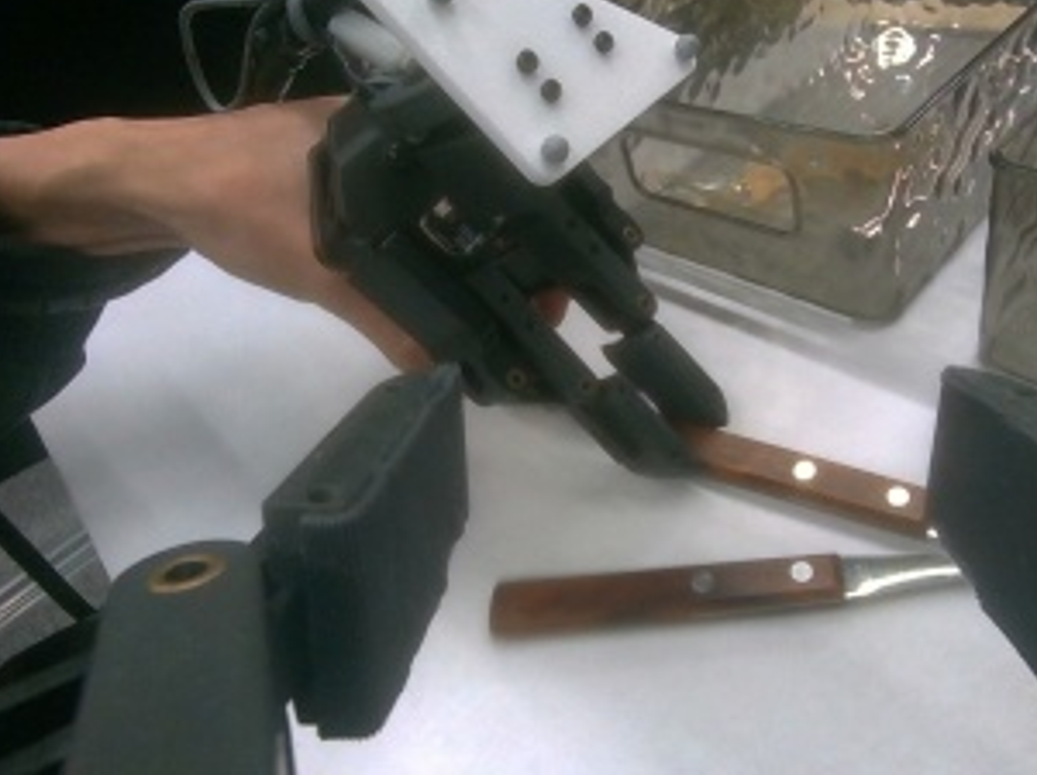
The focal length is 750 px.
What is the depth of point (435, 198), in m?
0.195
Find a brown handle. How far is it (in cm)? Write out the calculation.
Pixel: (552, 604)
Edge pixels: (489, 610), (843, 581)
Apparent span = sqrt((843 - 489)**2 + (610 - 581)**2) = 355 px
Real span ~ 9.7 cm
Depth = focal length * real span / apparent span = 750 * 9.7 / 355 = 20.5 cm
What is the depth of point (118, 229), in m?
0.238
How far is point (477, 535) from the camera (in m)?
0.245
